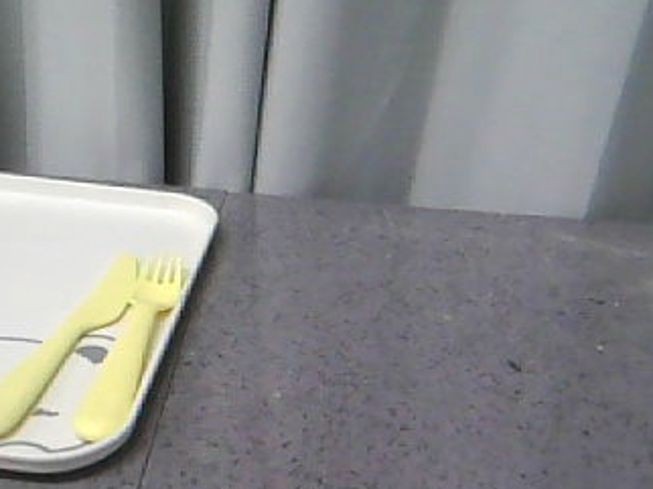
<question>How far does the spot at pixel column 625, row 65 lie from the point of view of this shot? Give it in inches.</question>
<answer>~24.9in</answer>
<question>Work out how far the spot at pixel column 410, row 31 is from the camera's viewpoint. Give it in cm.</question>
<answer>~66.1cm</answer>
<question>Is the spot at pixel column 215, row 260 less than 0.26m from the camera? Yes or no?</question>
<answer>no</answer>
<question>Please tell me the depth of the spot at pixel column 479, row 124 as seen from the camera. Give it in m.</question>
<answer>~0.680m</answer>
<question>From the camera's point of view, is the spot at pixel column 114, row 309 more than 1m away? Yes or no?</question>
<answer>no</answer>
